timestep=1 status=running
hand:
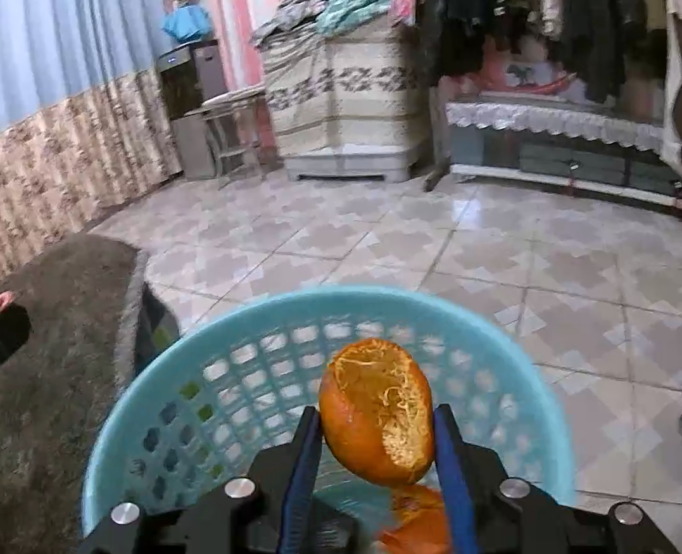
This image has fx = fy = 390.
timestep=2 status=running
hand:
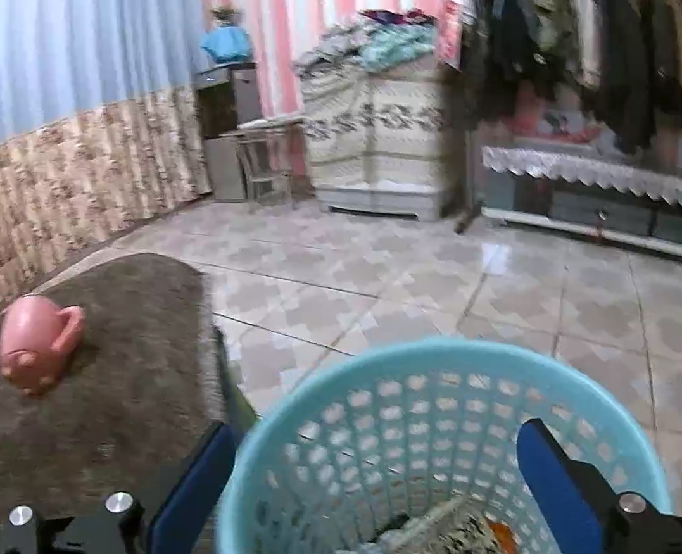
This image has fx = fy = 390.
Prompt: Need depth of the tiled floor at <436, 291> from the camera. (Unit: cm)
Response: In camera coordinates, the tiled floor at <436, 291> has a depth of 133.1 cm.

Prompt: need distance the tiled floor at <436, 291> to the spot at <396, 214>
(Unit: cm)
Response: The tiled floor at <436, 291> and the spot at <396, 214> sit about 82.2 cm from each other.

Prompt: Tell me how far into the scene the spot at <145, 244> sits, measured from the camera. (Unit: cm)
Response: In camera coordinates, the spot at <145, 244> has a depth of 224.5 cm.

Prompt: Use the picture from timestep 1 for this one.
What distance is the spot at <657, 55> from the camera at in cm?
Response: Along the camera's viewing axis, the spot at <657, 55> is 105.5 cm out.

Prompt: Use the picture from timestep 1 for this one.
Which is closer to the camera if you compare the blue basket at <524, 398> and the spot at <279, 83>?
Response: In the depth comparison of the blue basket at <524, 398> and the spot at <279, 83>, the closer one is the blue basket at <524, 398>.

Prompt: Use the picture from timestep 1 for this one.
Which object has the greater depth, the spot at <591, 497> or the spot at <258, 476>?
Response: From the camera's viewpoint, the farther of the spot at <591, 497> and the spot at <258, 476> is the spot at <591, 497>.

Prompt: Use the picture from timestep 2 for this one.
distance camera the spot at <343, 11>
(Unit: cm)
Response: The z-distance from the camera to the spot at <343, 11> is 205.7 cm.

